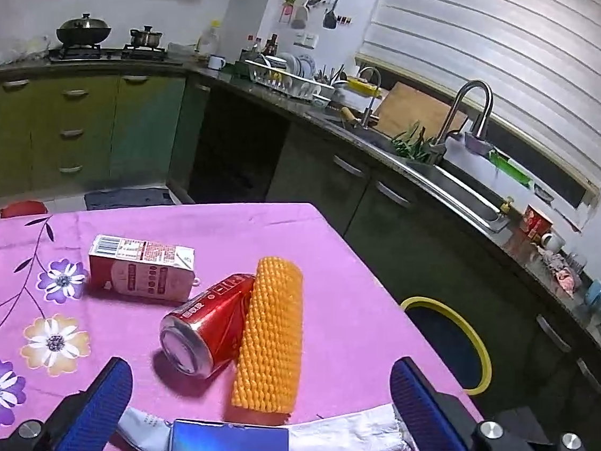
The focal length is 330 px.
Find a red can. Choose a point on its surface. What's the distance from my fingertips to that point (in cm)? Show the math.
Where the fingertips would meet: at (260, 357), depth ≈ 13.1 cm
Red can: at (199, 335), depth ≈ 25.7 cm
Ahead = object depth - fingertip depth = 25.7 - 13.1 = 12.6 cm
Right of the fingertips ≈ -5.0 cm
Down from the fingertips ≈ 1.6 cm
Distance = √(ahead² + right² + down²) = √(12.6² + (-5.0)² + 1.6²) = 13.6 cm
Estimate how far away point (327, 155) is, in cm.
104.3
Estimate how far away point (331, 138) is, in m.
1.011
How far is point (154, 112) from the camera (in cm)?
162.4
